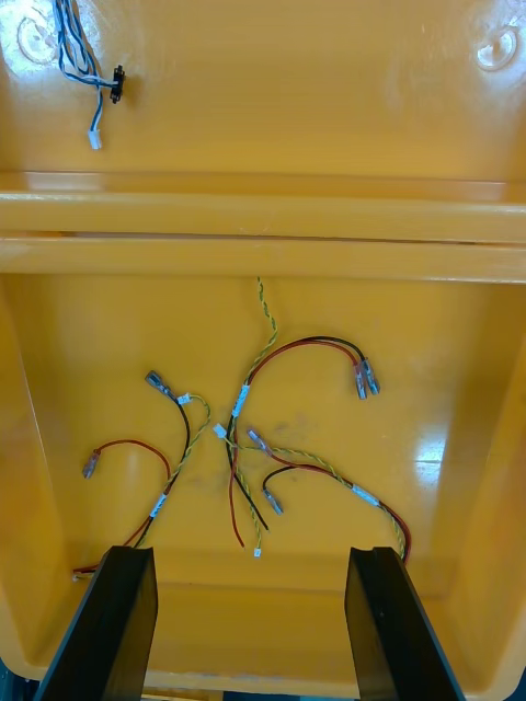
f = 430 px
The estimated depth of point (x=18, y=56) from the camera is 7.7 inches.
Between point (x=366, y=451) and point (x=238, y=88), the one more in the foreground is point (x=238, y=88).
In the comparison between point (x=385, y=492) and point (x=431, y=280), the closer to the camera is point (x=431, y=280).
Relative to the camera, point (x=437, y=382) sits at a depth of 10.2 inches.
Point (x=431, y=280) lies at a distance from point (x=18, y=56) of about 8.3 inches.
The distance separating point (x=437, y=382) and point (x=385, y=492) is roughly 3.5 inches.
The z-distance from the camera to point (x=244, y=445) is 11.1 inches.
